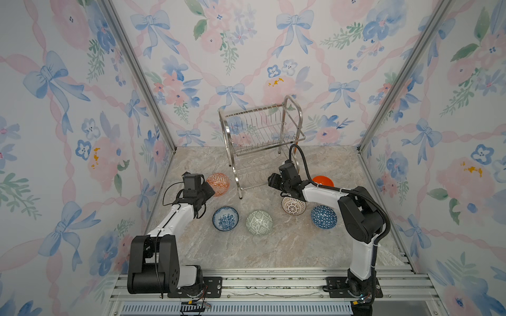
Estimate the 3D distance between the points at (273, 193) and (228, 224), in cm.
27.6
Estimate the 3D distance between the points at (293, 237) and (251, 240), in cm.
19.0
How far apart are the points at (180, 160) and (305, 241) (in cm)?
82.1
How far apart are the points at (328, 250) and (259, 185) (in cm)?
41.5
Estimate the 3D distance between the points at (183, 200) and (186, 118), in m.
0.607
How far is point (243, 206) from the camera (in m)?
0.979
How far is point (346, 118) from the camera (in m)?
1.098
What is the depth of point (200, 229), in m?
0.904
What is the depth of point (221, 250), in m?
0.848
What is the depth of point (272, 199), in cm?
100.4
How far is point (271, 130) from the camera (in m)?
1.152
